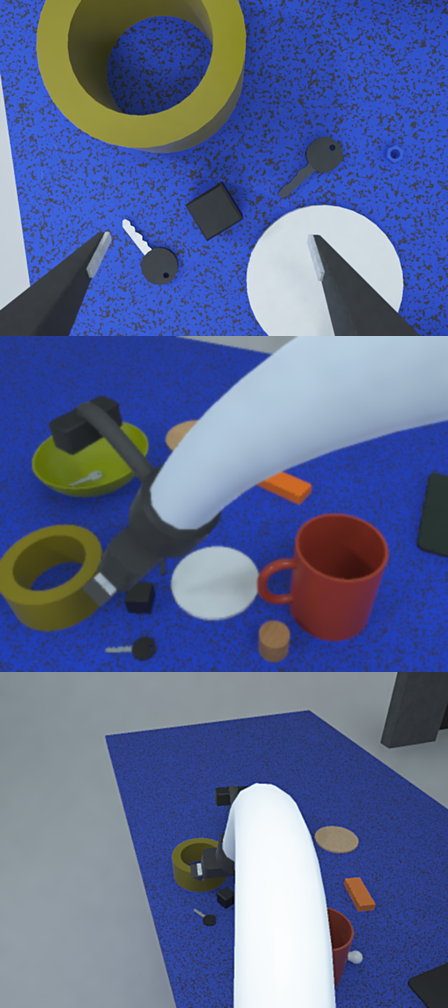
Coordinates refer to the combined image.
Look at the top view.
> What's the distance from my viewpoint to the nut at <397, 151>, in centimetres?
It's 19cm away.
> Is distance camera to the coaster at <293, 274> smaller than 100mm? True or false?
False.
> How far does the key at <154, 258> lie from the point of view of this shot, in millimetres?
The depth is 199mm.
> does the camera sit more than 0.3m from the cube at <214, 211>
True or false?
False.
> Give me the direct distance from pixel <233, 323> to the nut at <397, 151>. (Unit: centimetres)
I get 15cm.
